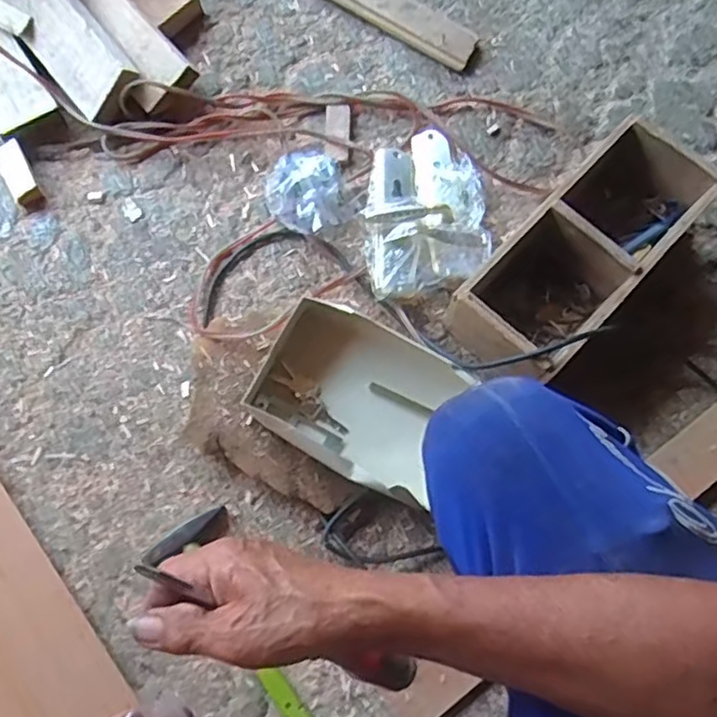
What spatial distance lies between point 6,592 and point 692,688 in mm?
540

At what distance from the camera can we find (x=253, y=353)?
0.701m

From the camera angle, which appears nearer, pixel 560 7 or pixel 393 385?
pixel 393 385

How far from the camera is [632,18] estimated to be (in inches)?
33.77

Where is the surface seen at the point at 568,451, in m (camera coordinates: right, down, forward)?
(0.137, 0.060, 0.429)

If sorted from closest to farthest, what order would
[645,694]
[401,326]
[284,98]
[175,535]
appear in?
[645,694], [175,535], [401,326], [284,98]

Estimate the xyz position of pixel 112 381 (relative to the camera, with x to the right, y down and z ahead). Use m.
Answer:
(-0.271, 0.025, 0.727)

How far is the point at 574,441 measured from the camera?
43.7cm

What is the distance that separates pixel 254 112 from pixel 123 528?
0.511 m

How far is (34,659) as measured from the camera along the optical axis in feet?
1.833

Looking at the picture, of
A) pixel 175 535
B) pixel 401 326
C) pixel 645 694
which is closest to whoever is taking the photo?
pixel 645 694

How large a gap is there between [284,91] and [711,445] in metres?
0.641

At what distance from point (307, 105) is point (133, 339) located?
357mm

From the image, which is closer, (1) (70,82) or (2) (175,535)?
(2) (175,535)

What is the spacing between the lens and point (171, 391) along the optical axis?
2.372 ft

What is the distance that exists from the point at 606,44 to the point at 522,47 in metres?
0.111

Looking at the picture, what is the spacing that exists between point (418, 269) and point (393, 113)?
0.215 m

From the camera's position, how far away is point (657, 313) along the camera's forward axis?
712mm

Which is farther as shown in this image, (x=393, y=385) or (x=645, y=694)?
(x=393, y=385)

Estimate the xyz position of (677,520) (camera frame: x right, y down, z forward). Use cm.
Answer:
(19.4, 9.8, 40.2)

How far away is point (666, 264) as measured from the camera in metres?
0.746

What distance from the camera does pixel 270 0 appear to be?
2.817 ft

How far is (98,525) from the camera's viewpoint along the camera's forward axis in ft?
2.254
